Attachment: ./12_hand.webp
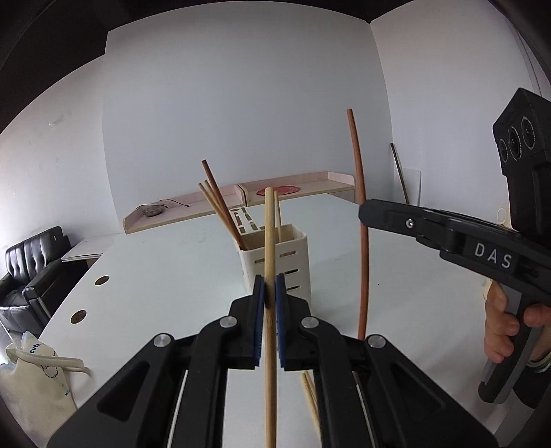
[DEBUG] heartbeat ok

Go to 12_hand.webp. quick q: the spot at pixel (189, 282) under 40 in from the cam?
yes
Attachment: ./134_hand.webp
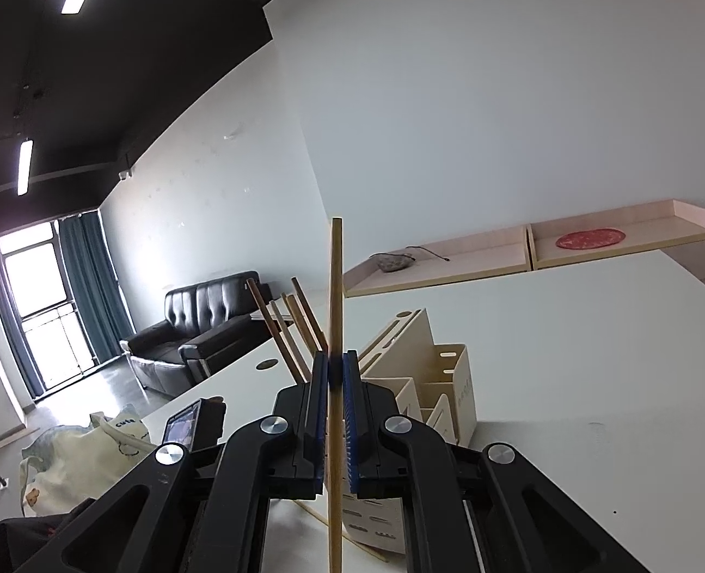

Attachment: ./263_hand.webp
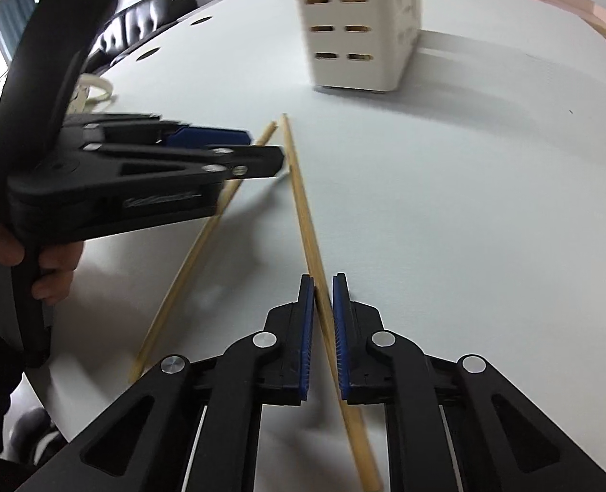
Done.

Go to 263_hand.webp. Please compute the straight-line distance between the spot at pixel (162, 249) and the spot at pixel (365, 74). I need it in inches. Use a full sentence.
The distance from the spot at pixel (162, 249) to the spot at pixel (365, 74) is 7.4 in.
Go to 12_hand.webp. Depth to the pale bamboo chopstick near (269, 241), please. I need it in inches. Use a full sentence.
Relative to the camera, the pale bamboo chopstick near (269, 241) sits at a depth of 5.3 in.
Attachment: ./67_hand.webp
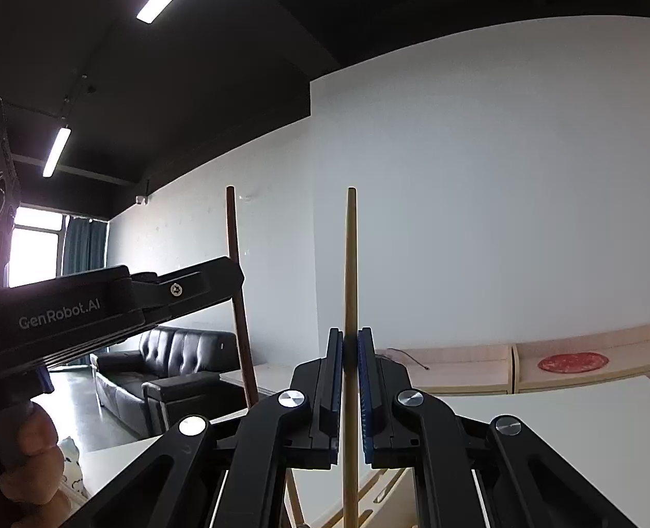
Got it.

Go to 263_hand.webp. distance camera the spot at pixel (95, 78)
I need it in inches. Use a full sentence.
The depth of the spot at pixel (95, 78) is 11.2 in.
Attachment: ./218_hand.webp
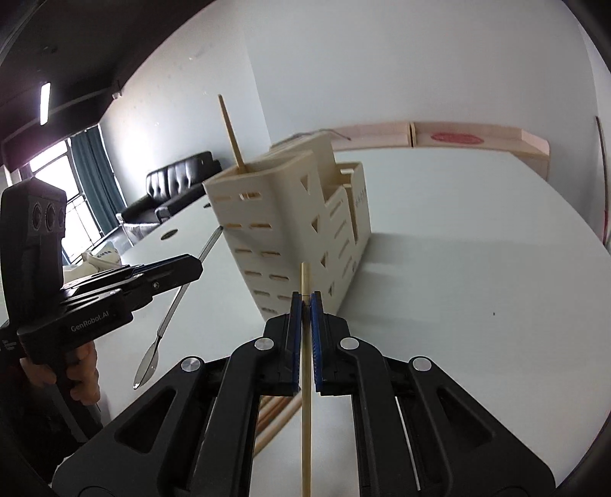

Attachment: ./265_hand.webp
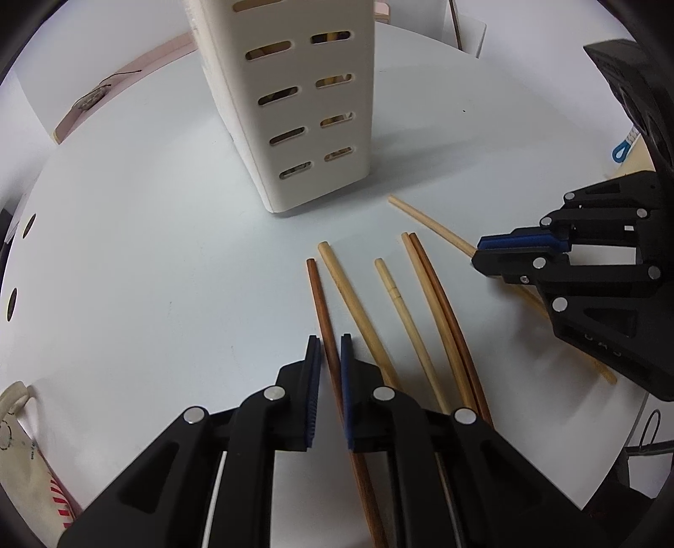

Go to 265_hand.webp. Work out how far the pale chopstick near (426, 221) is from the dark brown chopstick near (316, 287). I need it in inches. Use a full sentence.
distance from the pale chopstick near (426, 221) to the dark brown chopstick near (316, 287) is roughly 3.8 in
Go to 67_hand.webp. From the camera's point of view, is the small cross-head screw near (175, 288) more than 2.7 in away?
yes
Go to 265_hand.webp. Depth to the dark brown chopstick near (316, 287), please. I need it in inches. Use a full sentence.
Along the camera's viewing axis, the dark brown chopstick near (316, 287) is 6.4 in out.
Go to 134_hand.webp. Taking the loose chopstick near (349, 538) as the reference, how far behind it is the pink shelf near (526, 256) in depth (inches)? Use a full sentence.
The pink shelf near (526, 256) sits deeper in the scene than the loose chopstick near (349, 538), by 30.1 in.
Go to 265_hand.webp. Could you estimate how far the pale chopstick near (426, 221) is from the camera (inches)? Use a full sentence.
The camera sees the pale chopstick near (426, 221) at a depth of 7.3 in.
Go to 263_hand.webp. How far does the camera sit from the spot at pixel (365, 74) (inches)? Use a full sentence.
From where the picture was taken, the spot at pixel (365, 74) is about 7.5 in away.
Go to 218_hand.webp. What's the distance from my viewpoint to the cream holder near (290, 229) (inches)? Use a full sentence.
The cream holder near (290, 229) is at a depth of 6.3 in.
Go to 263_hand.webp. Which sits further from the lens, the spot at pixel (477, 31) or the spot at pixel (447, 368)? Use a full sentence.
Checking the spot at pixel (447, 368) against the spot at pixel (477, 31), the farther from the camera turns out to be the spot at pixel (477, 31).
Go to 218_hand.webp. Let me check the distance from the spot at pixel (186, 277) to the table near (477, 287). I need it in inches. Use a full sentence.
The vector from the spot at pixel (186, 277) to the table near (477, 287) has a length of 11.0 in.
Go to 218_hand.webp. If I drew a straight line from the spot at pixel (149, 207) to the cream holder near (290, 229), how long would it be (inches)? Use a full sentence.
The Euclidean distance from the spot at pixel (149, 207) to the cream holder near (290, 229) measures 124.1 in.
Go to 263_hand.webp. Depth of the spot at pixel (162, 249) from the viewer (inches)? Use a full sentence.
The distance between the lens and the spot at pixel (162, 249) is 6.5 in.
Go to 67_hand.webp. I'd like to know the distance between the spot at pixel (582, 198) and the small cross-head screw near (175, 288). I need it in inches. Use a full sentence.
The spot at pixel (582, 198) and the small cross-head screw near (175, 288) are 58.7 in apart.
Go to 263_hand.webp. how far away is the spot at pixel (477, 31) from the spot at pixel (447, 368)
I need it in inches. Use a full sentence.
Taking depth into account, the spot at pixel (447, 368) and the spot at pixel (477, 31) are 16.7 in apart.
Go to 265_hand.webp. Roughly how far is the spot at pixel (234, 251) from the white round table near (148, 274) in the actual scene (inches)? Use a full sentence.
The direct distance between the spot at pixel (234, 251) and the white round table near (148, 274) works out to 3.3 in.
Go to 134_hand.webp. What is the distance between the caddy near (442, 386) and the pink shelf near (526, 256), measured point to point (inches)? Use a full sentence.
The segment joining the caddy near (442, 386) and the pink shelf near (526, 256) has a length of 35.6 in.
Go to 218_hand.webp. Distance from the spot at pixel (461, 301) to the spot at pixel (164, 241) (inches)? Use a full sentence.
The direct distance between the spot at pixel (164, 241) and the spot at pixel (461, 301) works out to 24.1 in.
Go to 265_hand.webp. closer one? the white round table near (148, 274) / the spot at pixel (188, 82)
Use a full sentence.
In the depth comparison of the white round table near (148, 274) and the spot at pixel (188, 82), the closer one is the white round table near (148, 274).
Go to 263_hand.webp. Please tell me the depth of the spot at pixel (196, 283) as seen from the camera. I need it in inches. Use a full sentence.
From where the picture was taken, the spot at pixel (196, 283) is about 5.8 in away.
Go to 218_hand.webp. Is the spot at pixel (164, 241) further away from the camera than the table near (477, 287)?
yes
